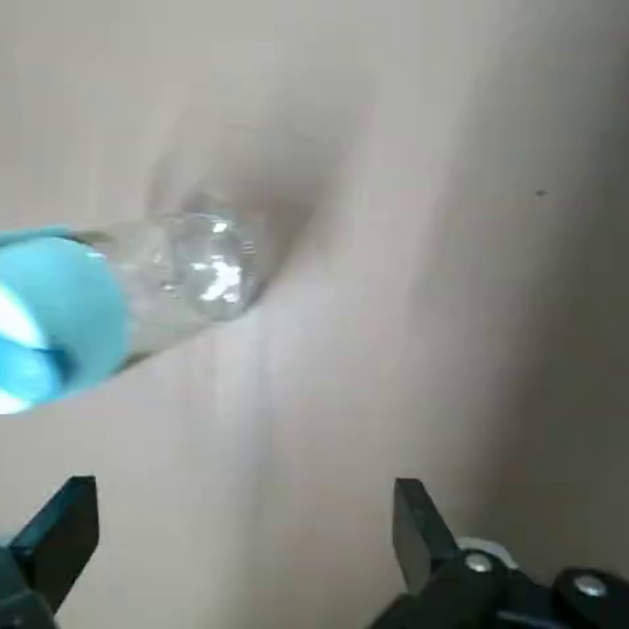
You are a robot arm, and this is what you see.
tool-frame planar gripper move to the light-blue cap at (4, 321) (m; use signs: + is right and up):
[-0.086, 0.048]
distance from camera to the light-blue cap at (4, 321) (m):
0.175
